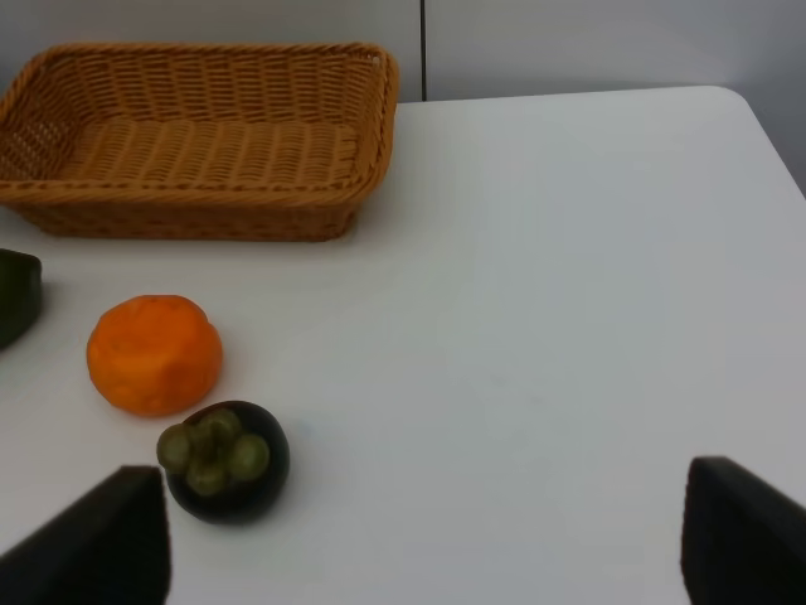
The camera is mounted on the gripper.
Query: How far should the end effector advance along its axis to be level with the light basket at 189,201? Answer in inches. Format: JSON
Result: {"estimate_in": 14.9}
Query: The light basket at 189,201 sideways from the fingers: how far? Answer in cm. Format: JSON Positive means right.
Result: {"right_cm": -13.8}
